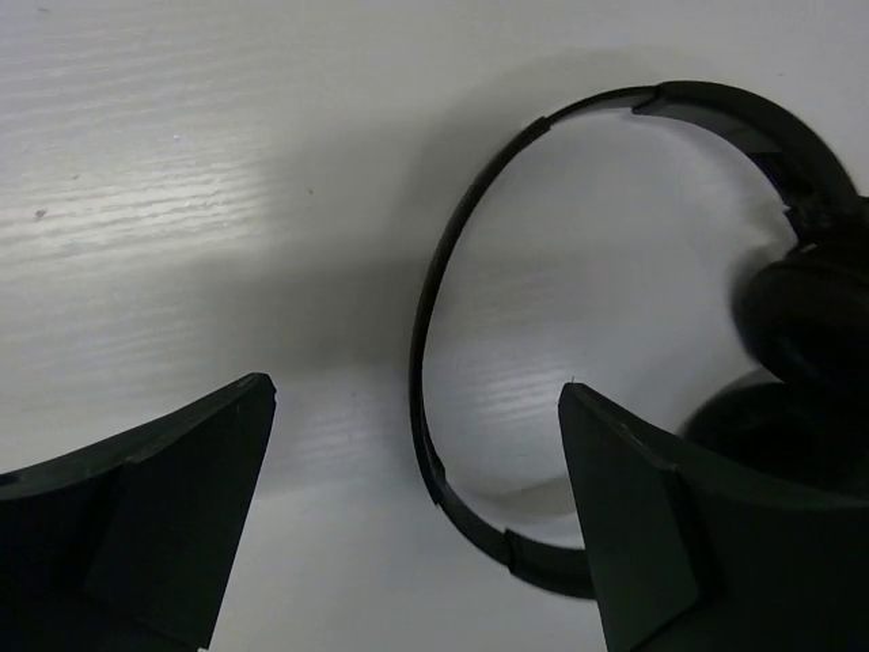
Horizontally speaking, is the headphones right of the tool tip? (yes/no)
yes

Looking down the gripper's axis, how far ahead of the tips is the headphones?
approx. 0.015 meters

